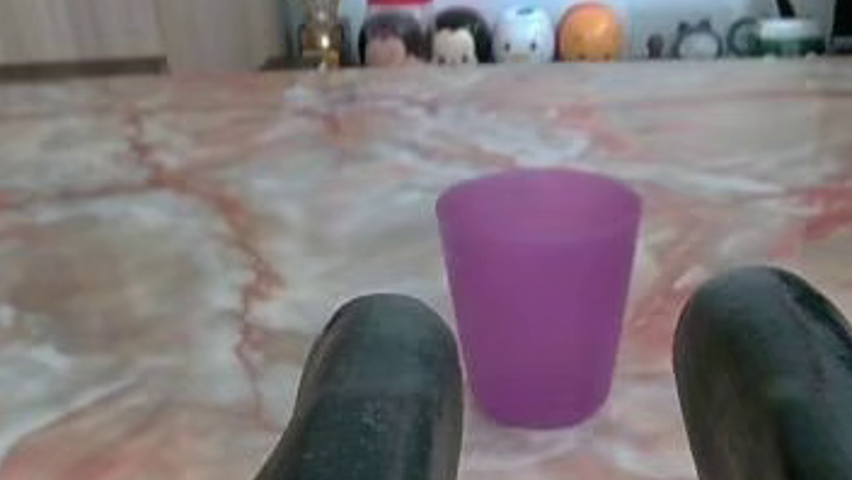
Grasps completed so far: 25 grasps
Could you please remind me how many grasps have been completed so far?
25 grasps.
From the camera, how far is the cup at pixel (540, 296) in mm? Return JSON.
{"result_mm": 334}
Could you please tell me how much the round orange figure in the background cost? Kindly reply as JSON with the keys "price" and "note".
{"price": null, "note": "The price cannot be told from the photo."}
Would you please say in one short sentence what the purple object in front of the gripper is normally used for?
It is normally used for holding a drink.
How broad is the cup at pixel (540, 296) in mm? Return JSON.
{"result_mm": 63}
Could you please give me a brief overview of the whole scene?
A purple cup stands on a surface with a marbled pink, white and grey pattern, with two dark gripper fingers reaching in from the bottom edge. In the blurry background, a row of small rounded figures and other little items lines the far side.
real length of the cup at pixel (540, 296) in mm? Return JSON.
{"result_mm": 97}
